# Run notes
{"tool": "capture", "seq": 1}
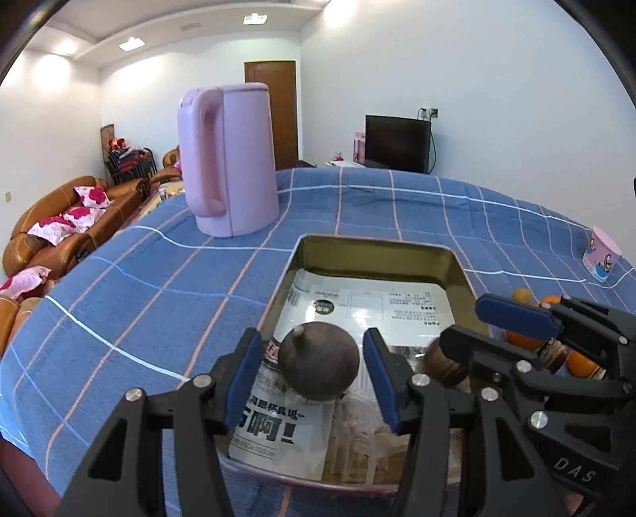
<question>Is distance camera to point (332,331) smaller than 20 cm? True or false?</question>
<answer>True.</answer>
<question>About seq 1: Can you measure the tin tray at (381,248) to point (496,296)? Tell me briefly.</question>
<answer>About 12.1 cm apart.</answer>
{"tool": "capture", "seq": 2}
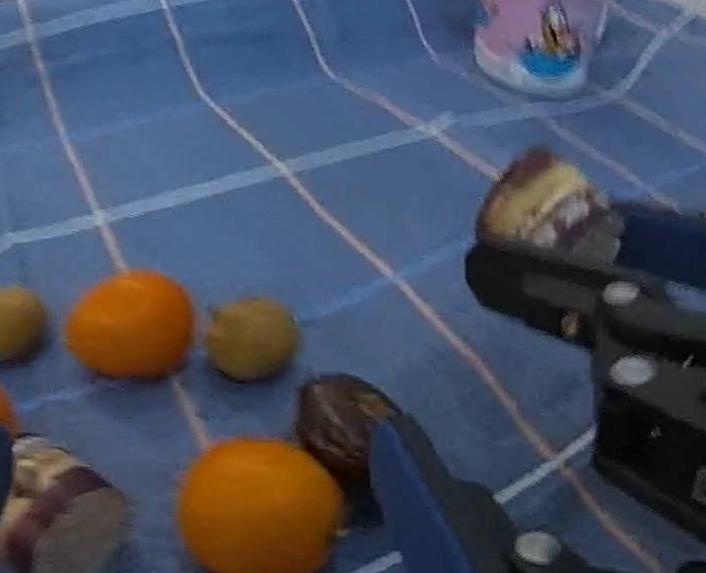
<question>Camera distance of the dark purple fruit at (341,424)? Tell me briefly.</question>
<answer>15.2 cm, roughly.</answer>
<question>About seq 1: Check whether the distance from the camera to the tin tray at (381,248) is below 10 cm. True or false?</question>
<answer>False.</answer>
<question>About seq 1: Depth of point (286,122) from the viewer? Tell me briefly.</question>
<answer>Maybe 363.0 cm.</answer>
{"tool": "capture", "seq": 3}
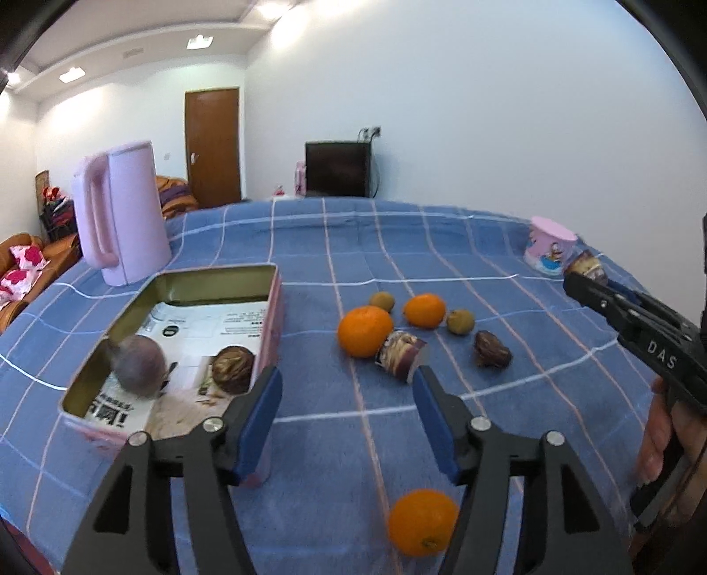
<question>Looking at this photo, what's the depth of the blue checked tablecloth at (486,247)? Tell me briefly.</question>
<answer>Its depth is about 45.3 cm.</answer>
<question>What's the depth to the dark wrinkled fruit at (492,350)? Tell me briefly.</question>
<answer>I'd estimate 19.8 cm.</answer>
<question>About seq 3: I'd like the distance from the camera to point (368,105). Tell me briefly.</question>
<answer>Somewhere near 147.5 cm.</answer>
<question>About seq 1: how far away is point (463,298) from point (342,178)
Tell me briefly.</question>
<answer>Just about 29.8 cm.</answer>
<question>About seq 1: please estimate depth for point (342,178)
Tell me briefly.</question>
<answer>It's roughly 39.4 cm from the lens.</answer>
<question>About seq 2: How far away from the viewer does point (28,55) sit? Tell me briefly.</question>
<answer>The depth is 31.8 cm.</answer>
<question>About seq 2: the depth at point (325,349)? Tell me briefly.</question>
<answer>That's 20.4 cm.</answer>
